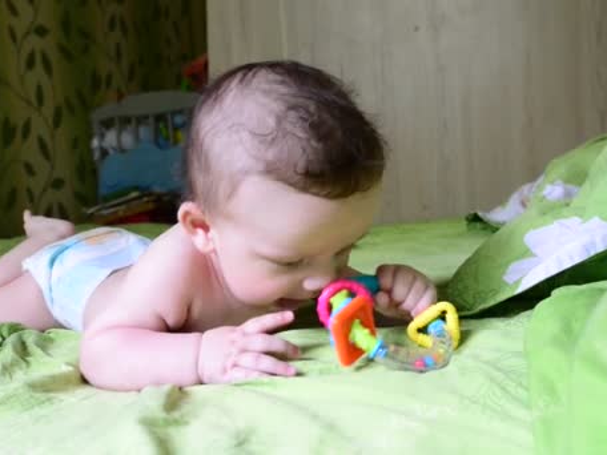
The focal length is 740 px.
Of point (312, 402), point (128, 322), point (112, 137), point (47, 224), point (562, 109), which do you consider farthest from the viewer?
point (112, 137)

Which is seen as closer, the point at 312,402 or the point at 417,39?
the point at 312,402

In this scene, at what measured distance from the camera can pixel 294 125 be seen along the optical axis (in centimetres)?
68

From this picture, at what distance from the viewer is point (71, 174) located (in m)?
2.75

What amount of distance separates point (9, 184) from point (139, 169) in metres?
0.44

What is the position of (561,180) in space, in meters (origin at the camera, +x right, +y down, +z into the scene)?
(0.41, -0.08, 1.21)

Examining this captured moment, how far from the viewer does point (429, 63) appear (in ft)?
7.16

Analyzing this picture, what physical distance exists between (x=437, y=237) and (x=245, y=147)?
3.19 ft

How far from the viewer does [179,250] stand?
80cm

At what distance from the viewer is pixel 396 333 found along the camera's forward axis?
79 centimetres

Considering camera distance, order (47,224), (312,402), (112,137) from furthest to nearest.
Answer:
(112,137), (47,224), (312,402)

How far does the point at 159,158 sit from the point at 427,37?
1.01 m

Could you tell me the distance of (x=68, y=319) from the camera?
3.34 feet

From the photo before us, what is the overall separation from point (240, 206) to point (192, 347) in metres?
0.14

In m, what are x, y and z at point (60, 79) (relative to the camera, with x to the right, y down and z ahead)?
(-0.89, -0.54, 2.68)

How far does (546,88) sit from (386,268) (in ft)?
4.72

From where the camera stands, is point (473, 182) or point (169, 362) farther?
point (473, 182)

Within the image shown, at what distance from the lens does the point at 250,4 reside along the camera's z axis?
2352mm

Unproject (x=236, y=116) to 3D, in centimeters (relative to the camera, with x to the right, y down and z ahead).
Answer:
(-7, -11, 72)

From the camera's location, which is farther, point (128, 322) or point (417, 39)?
point (417, 39)

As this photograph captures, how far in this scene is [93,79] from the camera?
2.84 metres

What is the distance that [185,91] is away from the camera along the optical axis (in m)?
2.78

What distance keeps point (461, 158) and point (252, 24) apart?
783 mm
